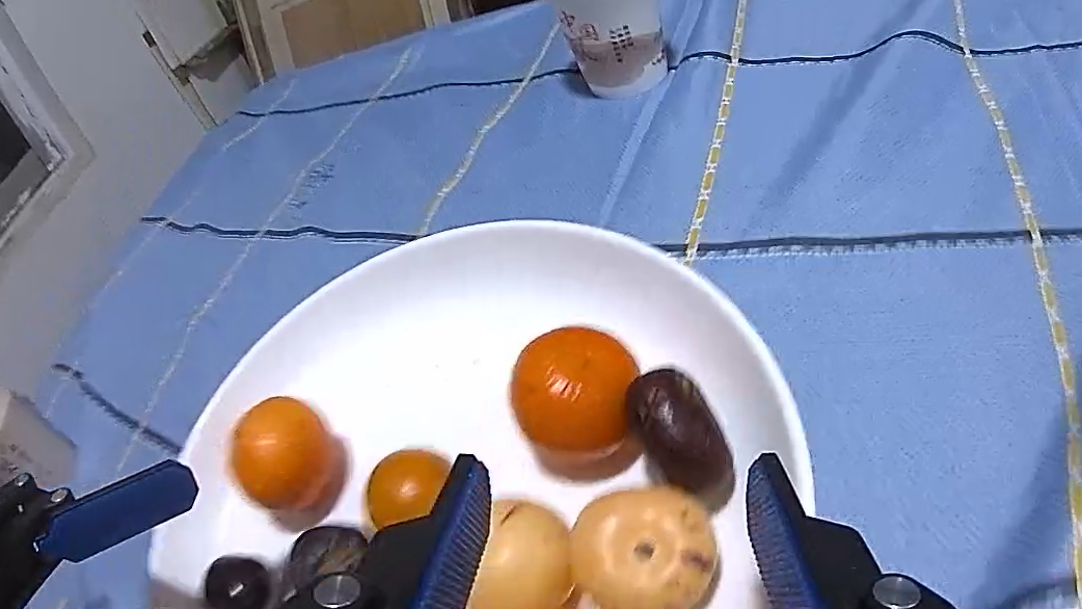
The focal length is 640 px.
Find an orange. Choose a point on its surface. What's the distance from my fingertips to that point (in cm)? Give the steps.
Where the fingertips would meet: pixel (626, 484), depth ≈ 12.9 cm
Orange: pixel (571, 385), depth ≈ 19.7 cm
Ahead = object depth - fingertip depth = 19.7 - 12.9 = 6.8 cm
Right of the fingertips ≈ -1.6 cm
Down from the fingertips ≈ -1.3 cm
Straight-line distance = √(ahead² + right² + down²) = √(6.8² + (-1.6)² + (-1.3)²) = 7.1 cm
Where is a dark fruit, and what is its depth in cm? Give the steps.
Pixel: (677, 435)
Opposite edges: (647, 373), (707, 493)
Size in pixels = √((707 - 647)² + (493 - 373)²) = 134 px
Real size ≈ 3.9 cm
Distance from the camera = focal length × real size / size in pixels = 640 × 3.9 / 134 = 18.6 cm
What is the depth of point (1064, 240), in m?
0.230
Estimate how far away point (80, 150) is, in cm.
98.2
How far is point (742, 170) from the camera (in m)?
0.312
